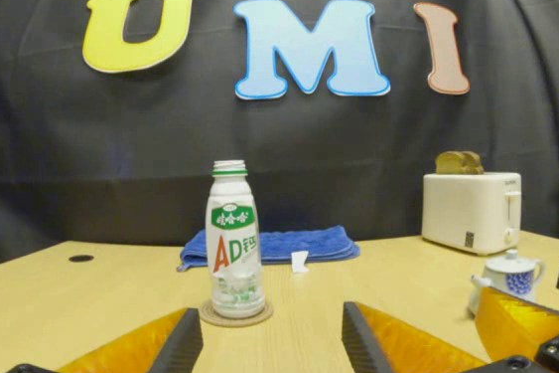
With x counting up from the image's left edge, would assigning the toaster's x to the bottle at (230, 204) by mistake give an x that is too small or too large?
Too large

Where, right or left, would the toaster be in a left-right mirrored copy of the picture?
Left

